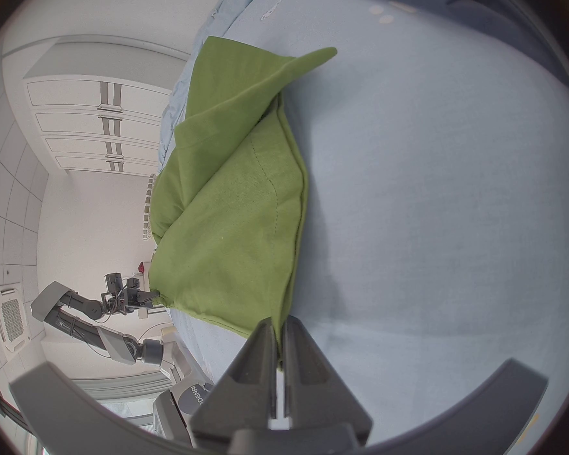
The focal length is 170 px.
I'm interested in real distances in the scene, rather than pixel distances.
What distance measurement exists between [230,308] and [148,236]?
23.35 inches

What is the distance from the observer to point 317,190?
0.087 meters

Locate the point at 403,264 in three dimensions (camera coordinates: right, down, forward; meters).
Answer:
(0.046, 0.014, 0.056)

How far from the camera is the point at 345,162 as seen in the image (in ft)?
0.249

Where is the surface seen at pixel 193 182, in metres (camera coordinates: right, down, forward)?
(-0.088, -0.044, 0.145)

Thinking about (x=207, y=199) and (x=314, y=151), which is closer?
(x=314, y=151)

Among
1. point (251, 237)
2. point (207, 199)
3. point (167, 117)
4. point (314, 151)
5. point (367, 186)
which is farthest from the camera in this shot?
point (167, 117)

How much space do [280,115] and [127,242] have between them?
3.753m

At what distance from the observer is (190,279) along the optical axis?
0.208 meters

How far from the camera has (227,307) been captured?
13.5 centimetres

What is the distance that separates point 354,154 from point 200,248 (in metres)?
0.168

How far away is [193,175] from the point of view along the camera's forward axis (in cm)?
14.0

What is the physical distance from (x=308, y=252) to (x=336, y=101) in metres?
0.085

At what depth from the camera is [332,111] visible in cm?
8.0

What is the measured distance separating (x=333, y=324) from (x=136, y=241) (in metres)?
3.746

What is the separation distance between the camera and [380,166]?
6.4 cm

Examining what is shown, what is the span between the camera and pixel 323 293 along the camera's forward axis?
0.080 metres

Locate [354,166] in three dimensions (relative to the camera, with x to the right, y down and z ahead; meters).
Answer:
(0.033, -0.028, 0.073)

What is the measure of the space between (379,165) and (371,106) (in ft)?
0.104

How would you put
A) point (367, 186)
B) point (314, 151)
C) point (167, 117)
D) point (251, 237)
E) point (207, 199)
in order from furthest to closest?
point (167, 117) → point (207, 199) → point (251, 237) → point (314, 151) → point (367, 186)

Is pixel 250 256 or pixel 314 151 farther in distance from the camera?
pixel 250 256

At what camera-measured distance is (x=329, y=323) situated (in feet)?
0.249

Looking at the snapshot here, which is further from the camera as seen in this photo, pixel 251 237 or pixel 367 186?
pixel 251 237
